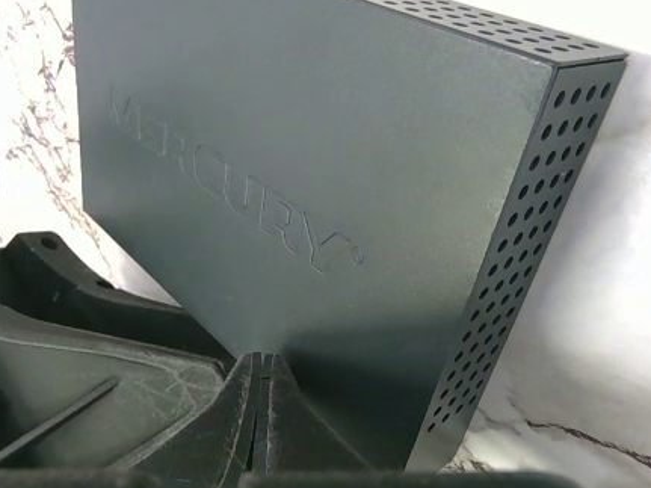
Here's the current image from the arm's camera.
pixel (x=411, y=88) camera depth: 4.0 inches
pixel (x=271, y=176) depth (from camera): 5.2 inches
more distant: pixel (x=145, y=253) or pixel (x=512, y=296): pixel (x=145, y=253)
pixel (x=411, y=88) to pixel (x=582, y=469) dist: 3.4 inches
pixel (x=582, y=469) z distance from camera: 4.9 inches
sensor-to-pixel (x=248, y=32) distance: 5.0 inches
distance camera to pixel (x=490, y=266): 4.0 inches
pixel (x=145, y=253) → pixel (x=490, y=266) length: 4.9 inches
